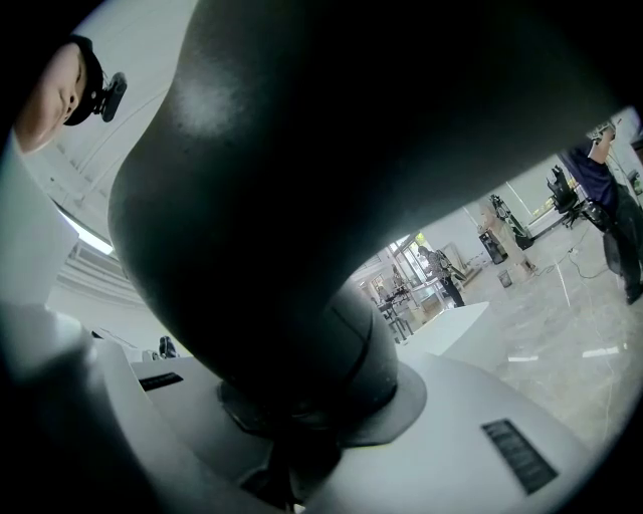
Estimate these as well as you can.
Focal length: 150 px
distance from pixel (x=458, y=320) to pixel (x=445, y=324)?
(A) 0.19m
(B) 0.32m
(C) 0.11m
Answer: (A) 0.19m
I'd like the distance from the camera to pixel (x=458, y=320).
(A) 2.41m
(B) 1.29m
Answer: (B) 1.29m
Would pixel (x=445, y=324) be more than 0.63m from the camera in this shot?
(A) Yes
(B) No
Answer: (A) Yes
